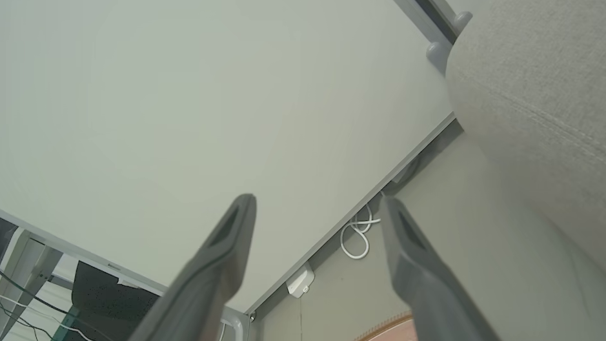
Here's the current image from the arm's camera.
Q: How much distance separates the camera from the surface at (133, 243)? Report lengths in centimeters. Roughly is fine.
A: approx. 87 centimeters
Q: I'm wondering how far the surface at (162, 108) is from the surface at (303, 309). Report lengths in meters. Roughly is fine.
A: approx. 0.67 meters
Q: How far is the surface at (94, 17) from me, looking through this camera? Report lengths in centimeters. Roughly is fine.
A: approx. 62 centimeters
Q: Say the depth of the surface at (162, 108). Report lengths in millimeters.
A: approx. 707 millimeters
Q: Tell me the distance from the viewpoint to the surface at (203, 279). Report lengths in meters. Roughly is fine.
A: approx. 0.07 meters
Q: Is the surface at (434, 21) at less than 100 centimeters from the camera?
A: yep
